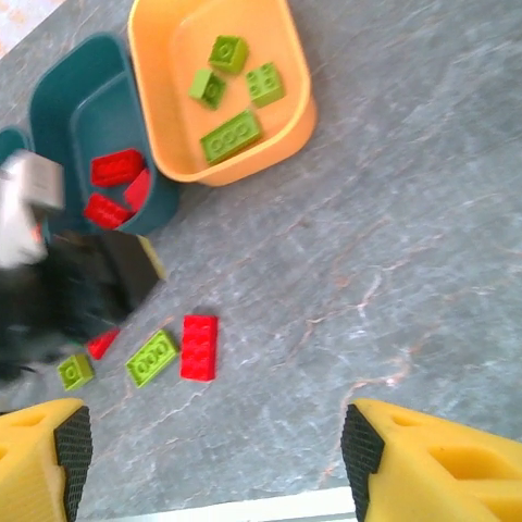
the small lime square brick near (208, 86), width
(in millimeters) Around 36 mm across.
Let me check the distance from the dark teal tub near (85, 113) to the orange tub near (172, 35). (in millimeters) Around 161 mm.
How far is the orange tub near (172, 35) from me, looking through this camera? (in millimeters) The orange tub near (172, 35) sits about 494 mm away.
